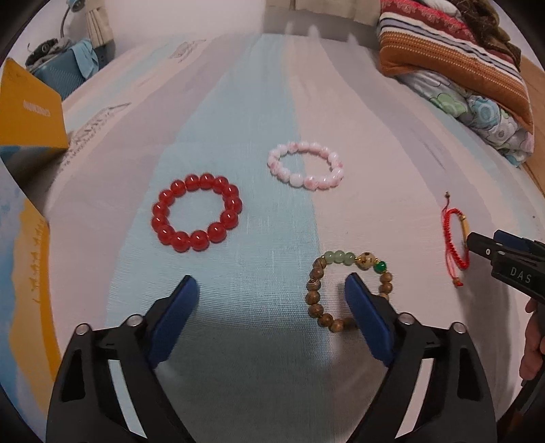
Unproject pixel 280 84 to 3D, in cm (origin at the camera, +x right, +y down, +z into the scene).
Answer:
(1.8, -26.5, 33.6)

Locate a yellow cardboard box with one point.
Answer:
(27, 112)

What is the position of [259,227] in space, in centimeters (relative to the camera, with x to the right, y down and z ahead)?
(-0.9, 0.3, 15.3)

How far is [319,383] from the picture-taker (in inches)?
3.74

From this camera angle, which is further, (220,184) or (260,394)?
(220,184)

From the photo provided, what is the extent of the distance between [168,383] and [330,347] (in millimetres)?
102

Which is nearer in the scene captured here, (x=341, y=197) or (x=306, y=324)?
(x=306, y=324)

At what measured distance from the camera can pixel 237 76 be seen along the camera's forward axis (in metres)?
0.36

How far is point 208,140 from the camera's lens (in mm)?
213

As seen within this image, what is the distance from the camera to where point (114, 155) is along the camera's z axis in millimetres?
199

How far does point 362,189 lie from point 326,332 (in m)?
0.13

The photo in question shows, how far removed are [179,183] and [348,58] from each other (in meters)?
0.78

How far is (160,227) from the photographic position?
141 millimetres

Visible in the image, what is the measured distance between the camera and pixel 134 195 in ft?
0.54

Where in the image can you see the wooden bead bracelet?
(315,296)

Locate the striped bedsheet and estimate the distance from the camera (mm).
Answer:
[259,102], 279 mm

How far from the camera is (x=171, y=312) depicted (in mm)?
79

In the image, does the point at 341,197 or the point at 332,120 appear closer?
the point at 341,197

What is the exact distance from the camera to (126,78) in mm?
424

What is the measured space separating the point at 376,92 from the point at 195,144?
1.456ft
